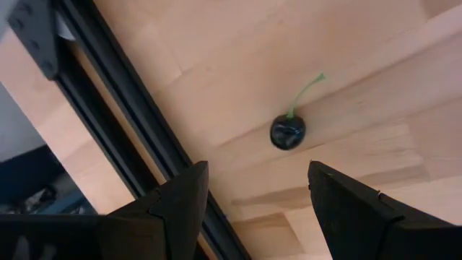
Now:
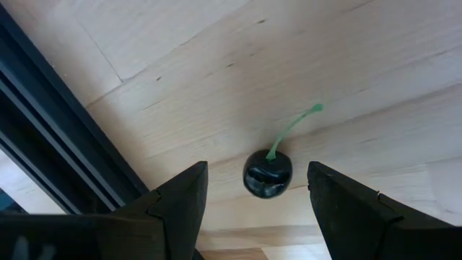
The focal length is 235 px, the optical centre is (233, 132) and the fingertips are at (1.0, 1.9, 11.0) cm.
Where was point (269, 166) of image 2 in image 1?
[289, 122]
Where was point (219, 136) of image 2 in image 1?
[250, 110]
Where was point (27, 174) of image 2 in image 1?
[110, 161]
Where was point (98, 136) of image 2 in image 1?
[161, 120]
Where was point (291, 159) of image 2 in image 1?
[305, 122]
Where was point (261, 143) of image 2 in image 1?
[281, 111]
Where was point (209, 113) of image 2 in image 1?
[243, 91]
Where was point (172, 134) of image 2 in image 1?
[215, 112]
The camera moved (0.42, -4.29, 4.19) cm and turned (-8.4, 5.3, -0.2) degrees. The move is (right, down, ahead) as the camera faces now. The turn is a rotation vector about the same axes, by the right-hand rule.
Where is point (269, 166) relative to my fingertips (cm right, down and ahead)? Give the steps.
Same point in image 1: (289, 122)
Lens distortion: small
Without the rotation = (289, 122) rotated by (8.4, -5.3, 0.2) degrees = (267, 88)
Parallax in y = 88 - 166 = -78 px
Pixels from centre = 88 - 132 = -44 px
Depth = (focal length * move down - pixels from centre * move ahead) / parallax = (235 * (-4.29) - (-44) * 4.19) / (-78) = (-1008.15 - (-184.36)) / (-78) = -823.79 / (-78) = 10.6 cm
Right of the camera = (x - centre x) * depth / focal length = (269 - 233) * 10.6 / 235 = 1.6 cm
Down from the camera = (y - centre y) * depth / focal length = (166 - 132) * 10.6 / 235 = 1.5 cm
From the fingertips = (right, down, depth) - fingertips = (1.6, 1.5, 10.6) - (1.0, 1.9, 11.0) = (0.6, -0.4, -0.4) cm
Would closing now pinch that exact spot? yes
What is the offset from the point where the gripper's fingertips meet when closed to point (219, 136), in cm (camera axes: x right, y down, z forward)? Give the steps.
Same point in image 1: (250, 110)
Lens distortion: small
Without the rotation = (250, 110) rotated by (8.4, -5.3, 0.2) degrees = (228, 75)
Parallax in y = 75 - 136 = -61 px
Pixels from centre = 75 - 132 = -57 px
Depth = (focal length * move down - pixels from centre * move ahead) / parallax = (235 * (-4.29) - (-57) * 4.19) / (-61) = (-1008.15 - (-238.83)) / (-61) = -769.32 / (-61) = 12.6 cm
Right of the camera = (x - centre x) * depth / focal length = (219 - 233) * 12.6 / 235 = -0.8 cm
Down from the camera = (y - centre y) * depth / focal length = (136 - 132) * 12.6 / 235 = 0.2 cm
From the fingertips = (right, down, depth) - fingertips = (-0.8, 0.2, 12.6) - (1.0, 1.9, 11.0) = (-1.8, -1.7, 1.6) cm
Would closing now pinch that exact spot? no
